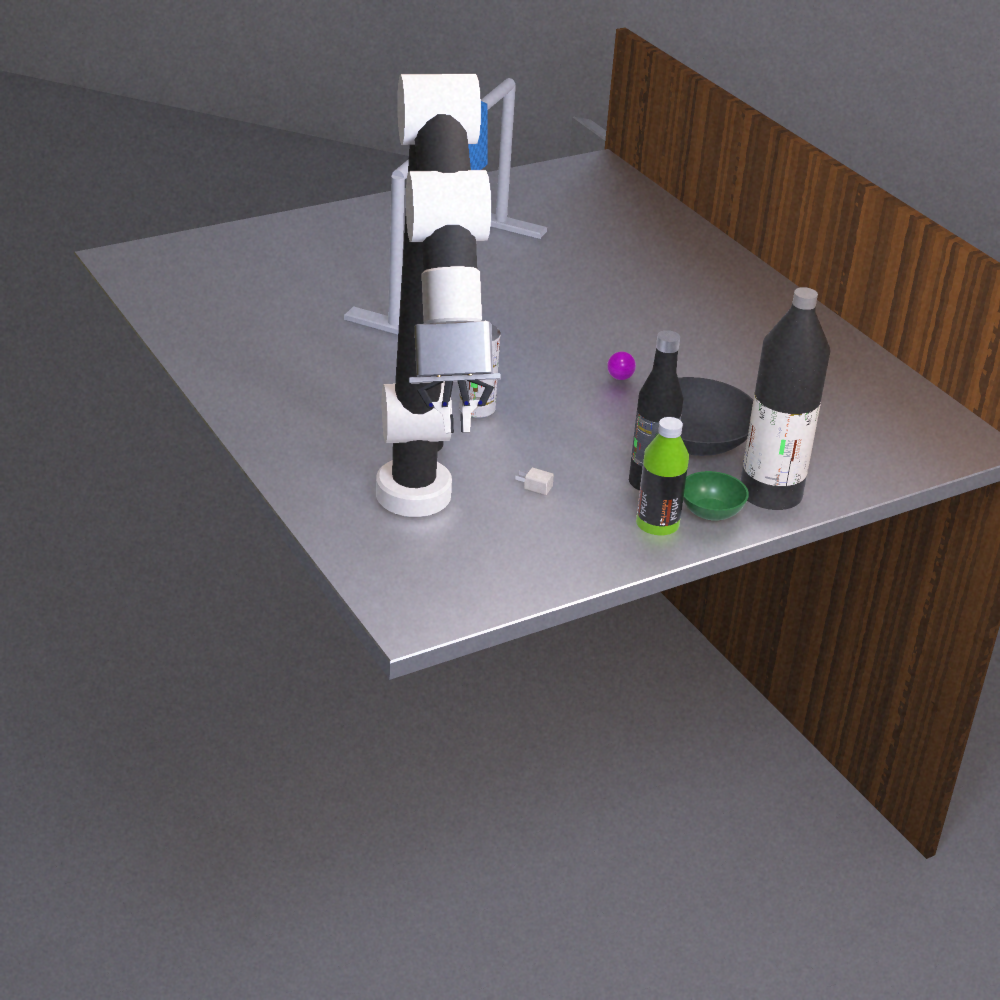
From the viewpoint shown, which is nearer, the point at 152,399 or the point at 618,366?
the point at 618,366

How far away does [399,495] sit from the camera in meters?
2.354

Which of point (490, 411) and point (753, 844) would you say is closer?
point (490, 411)

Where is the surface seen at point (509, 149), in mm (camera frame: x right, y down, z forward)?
(16, -587, 2994)

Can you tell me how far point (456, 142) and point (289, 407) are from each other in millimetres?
723

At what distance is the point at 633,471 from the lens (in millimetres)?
2448

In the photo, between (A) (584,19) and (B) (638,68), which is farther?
(A) (584,19)

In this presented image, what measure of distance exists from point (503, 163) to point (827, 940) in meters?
1.386

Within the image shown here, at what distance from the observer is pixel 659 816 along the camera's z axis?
121.95 inches

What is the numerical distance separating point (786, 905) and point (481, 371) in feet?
4.556

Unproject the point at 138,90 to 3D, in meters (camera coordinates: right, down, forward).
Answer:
(-1.101, -1.248, 5.445)

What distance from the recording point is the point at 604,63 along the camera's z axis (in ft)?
15.988

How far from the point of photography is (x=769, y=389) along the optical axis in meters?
2.339

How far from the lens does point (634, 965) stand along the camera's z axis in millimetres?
2827

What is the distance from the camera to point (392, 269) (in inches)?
106.47

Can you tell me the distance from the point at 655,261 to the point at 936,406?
57.5 cm

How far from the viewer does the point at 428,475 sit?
236.3 centimetres

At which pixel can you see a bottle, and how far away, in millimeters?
(663, 480), 2319 millimeters
